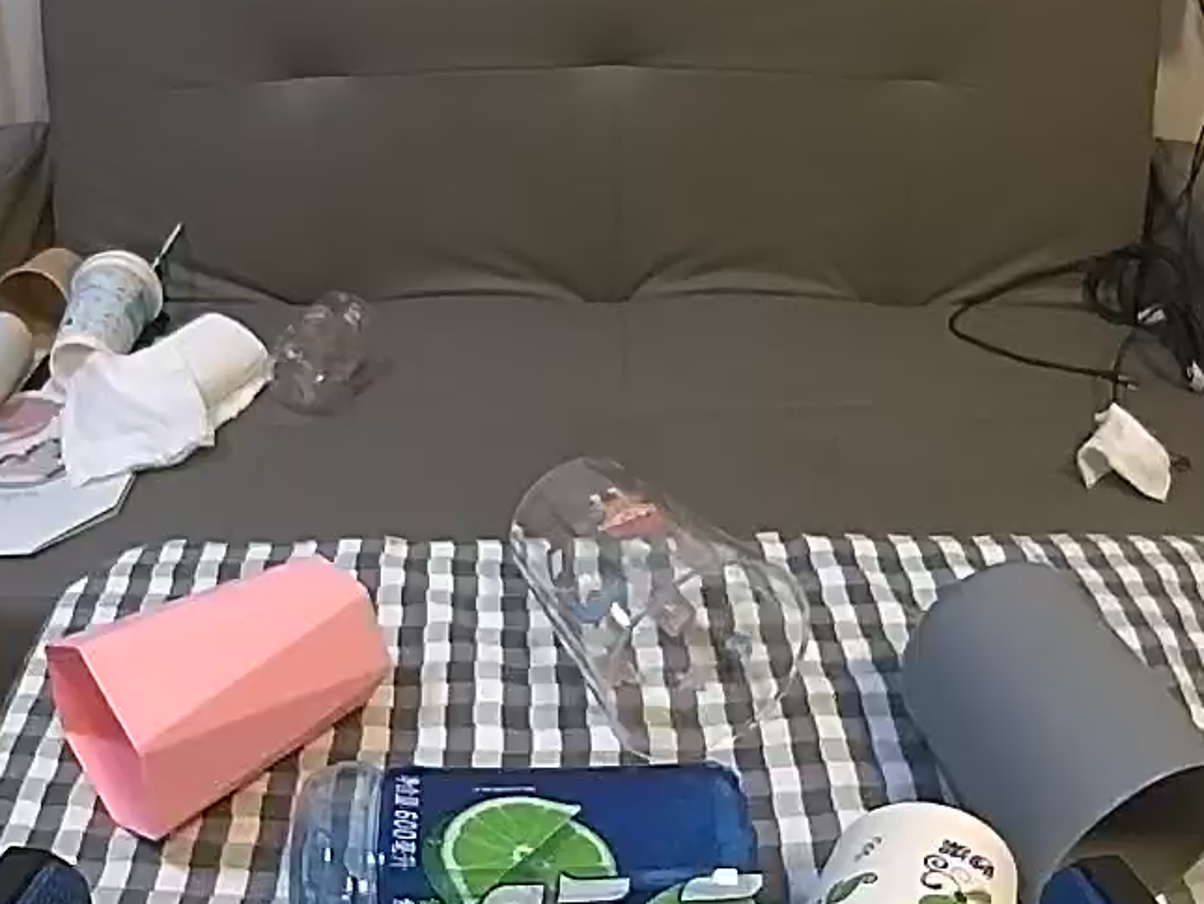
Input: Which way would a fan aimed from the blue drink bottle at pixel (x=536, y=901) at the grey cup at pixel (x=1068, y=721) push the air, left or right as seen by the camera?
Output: right
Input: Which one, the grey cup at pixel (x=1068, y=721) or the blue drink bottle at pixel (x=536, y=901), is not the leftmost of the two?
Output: the grey cup
